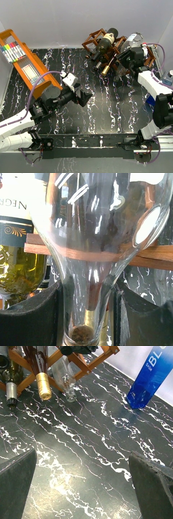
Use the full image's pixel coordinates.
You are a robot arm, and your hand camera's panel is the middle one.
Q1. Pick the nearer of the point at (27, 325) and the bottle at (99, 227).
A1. point at (27, 325)

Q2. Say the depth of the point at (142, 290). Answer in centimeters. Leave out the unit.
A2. 31.0

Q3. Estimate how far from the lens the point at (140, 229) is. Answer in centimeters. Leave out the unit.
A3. 10.0

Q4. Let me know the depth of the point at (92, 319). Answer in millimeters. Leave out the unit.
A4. 112

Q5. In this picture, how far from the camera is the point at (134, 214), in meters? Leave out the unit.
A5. 0.096

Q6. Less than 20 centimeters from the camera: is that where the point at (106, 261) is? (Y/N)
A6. Y

